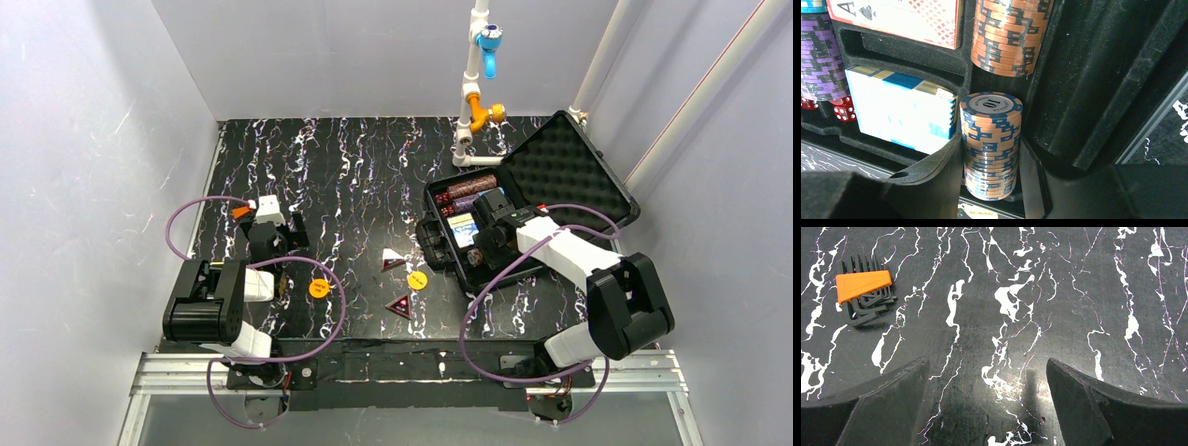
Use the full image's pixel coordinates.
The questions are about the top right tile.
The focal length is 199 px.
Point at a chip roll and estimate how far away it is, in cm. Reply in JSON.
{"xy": [990, 146], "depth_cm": 12.1}
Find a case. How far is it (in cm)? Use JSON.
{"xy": [1093, 91], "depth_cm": 13.3}
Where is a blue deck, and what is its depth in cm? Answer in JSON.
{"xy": [899, 112], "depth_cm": 16.1}
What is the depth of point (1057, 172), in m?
0.07
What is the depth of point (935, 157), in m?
0.10
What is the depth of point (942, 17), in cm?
11.4
